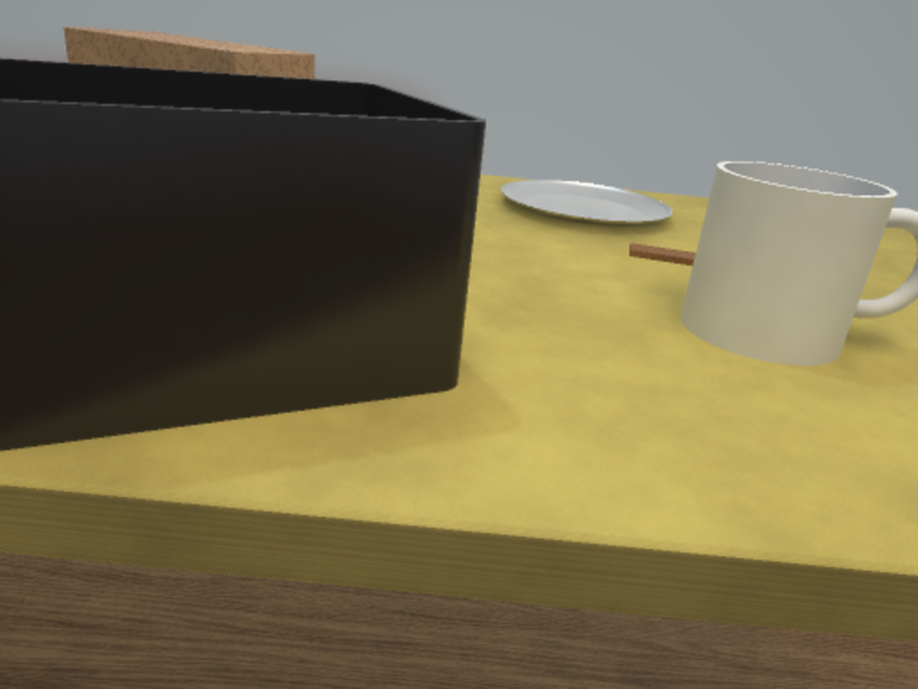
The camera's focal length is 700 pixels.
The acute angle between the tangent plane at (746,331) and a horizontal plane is 90 degrees.
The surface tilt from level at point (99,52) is 90 degrees.
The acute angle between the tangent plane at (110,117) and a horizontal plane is 90 degrees.
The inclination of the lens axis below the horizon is 24 degrees.
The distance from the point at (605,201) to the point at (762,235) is 330 mm.
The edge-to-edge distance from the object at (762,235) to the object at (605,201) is 147 mm.
